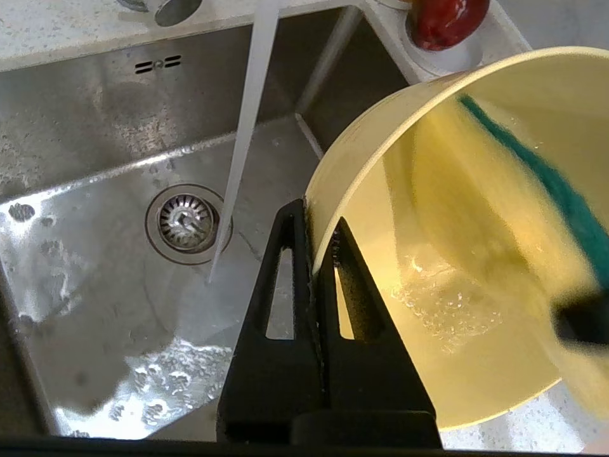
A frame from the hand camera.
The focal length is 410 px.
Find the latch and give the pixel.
I can't find the latch in this picture.
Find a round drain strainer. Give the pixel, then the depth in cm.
(x=185, y=223), 55.3 cm
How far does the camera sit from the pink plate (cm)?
I can't find the pink plate in this picture.
